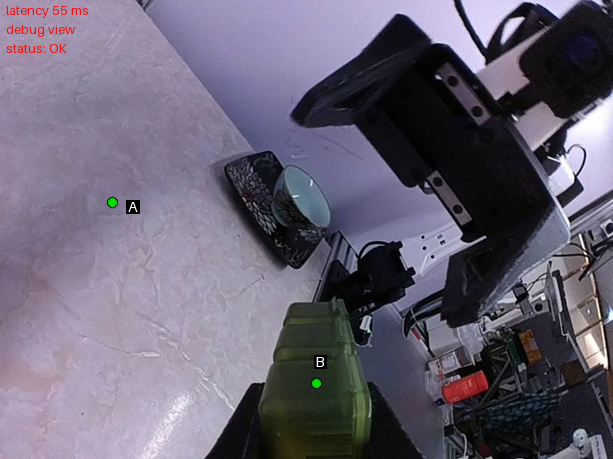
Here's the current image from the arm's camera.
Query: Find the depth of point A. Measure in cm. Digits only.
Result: 31.8
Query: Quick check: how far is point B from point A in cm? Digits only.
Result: 32.8
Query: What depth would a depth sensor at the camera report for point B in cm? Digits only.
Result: 7.3
